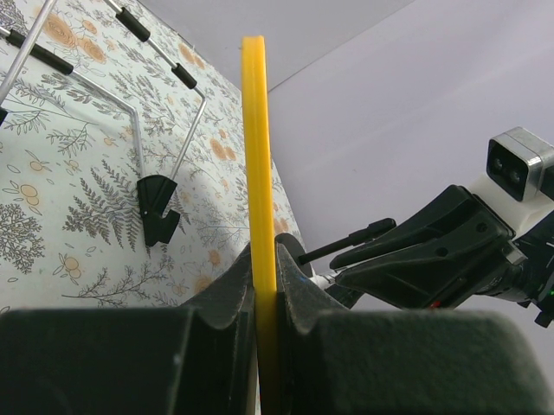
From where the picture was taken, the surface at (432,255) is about 10 in away.
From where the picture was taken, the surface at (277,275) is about 4 in away.
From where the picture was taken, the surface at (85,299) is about 10 in away.
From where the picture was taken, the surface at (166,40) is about 22 in away.
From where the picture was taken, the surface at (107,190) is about 12 in away.
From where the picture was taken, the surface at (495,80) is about 25 in away.
